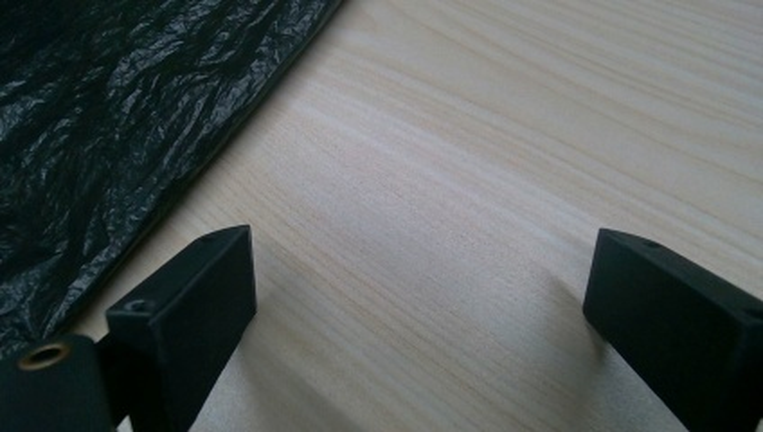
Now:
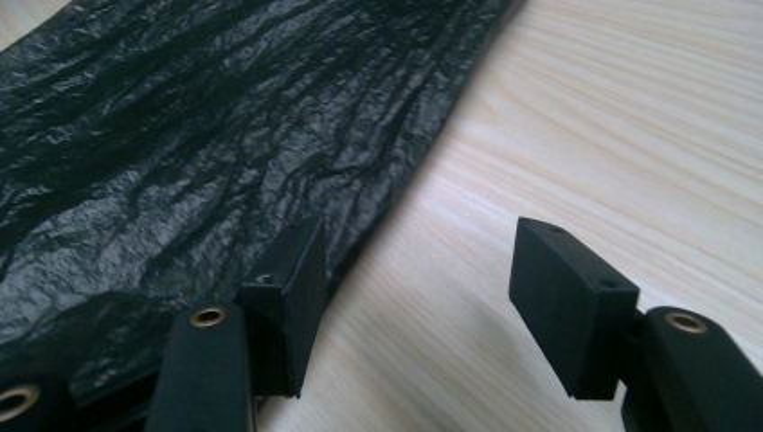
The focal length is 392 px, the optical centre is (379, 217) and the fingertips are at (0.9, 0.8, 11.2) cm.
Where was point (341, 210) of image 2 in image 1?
[195, 103]
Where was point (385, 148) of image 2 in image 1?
[251, 47]
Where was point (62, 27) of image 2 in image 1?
out of view
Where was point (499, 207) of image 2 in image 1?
[371, 108]
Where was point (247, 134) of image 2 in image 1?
[97, 32]
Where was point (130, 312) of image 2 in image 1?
out of view
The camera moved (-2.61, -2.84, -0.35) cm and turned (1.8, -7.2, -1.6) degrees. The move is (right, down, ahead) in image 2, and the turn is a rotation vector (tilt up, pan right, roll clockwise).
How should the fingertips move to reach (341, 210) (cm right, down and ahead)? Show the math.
Same point in image 1: (195, 103)
Lens distortion: small
With the camera's turn undone = (195, 103) rotated by (-1.8, 7.2, 1.6) degrees = (256, 117)
Parallax in y = 117 - 210 = -93 px
Pixels from centre = 117 - 217 = -100 px
Depth = (focal length × move down - pixels from centre × move ahead) / parallax = (392 × (-2.84) - (-100) × (-0.35)) / (-93) = (-1113.28 - 35) / (-93) = -1148.28 / (-93) = 12.3 cm
Right of the camera = (x - centre x) × depth / focal length = (341 - 379) × 12.3 / 392 = -1.2 cm
Down from the camera = (y - centre y) × depth / focal length = (210 - 217) × 12.3 / 392 = -0.2 cm
From the fingertips = (right, down, depth) - fingertips = (-1.2, -0.2, 12.3) - (0.9, 0.8, 11.2) = (-2.1, -1.0, 1.1) cm
Between the fingers? maybe
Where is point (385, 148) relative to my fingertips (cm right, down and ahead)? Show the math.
Same point in image 1: (251, 47)
Lens distortion: small
With the camera's turn undone = (251, 47) rotated by (-1.8, 7.2, 1.6) degrees = (309, 64)
Parallax in y = 64 - 148 = -84 px
Pixels from centre = 64 - 217 = -153 px
Depth = (focal length × move down - pixels from centre × move ahead) / parallax = (392 × (-2.84) - (-153) × (-0.35)) / (-84) = (-1113.28 - 53.55) / (-84) = -1166.83 / (-84) = 13.9 cm
Right of the camera = (x - centre x) × depth / focal length = (385 - 379) × 13.9 / 392 = 0.2 cm
Down from the camera = (y - centre y) × depth / focal length = (148 - 217) × 13.9 / 392 = -2.4 cm
From the fingertips = (right, down, depth) - fingertips = (0.2, -2.4, 13.9) - (0.9, 0.8, 11.2) = (-0.7, -3.2, 2.7) cm
Between the fingers? no
